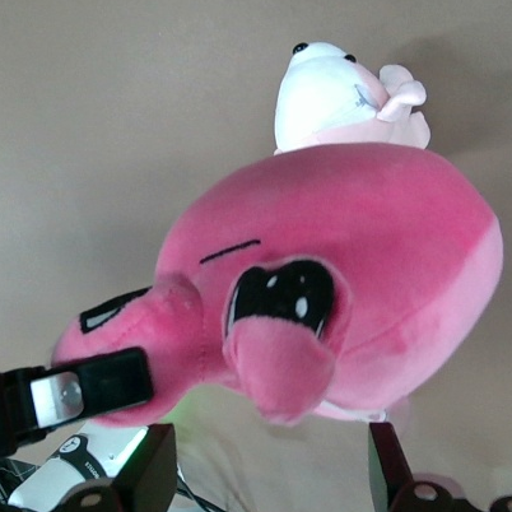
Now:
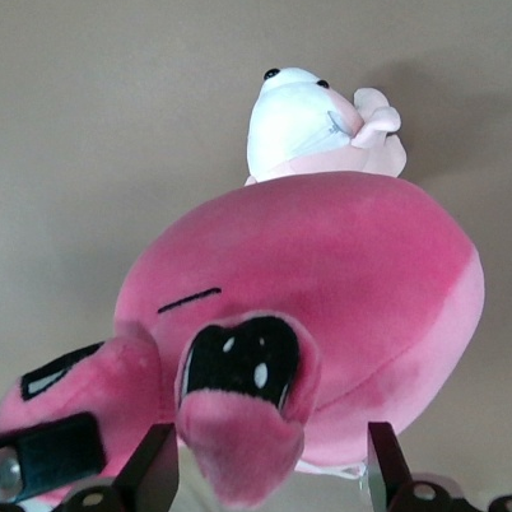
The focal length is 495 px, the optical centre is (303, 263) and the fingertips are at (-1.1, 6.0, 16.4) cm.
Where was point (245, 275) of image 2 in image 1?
[283, 229]
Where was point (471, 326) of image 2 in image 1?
[490, 287]
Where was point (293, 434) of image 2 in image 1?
[329, 359]
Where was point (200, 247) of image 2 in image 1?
[241, 204]
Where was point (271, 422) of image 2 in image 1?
[311, 345]
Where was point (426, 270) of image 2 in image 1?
[449, 231]
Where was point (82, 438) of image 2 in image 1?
[133, 368]
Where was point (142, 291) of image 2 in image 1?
[184, 244]
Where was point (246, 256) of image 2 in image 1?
[284, 212]
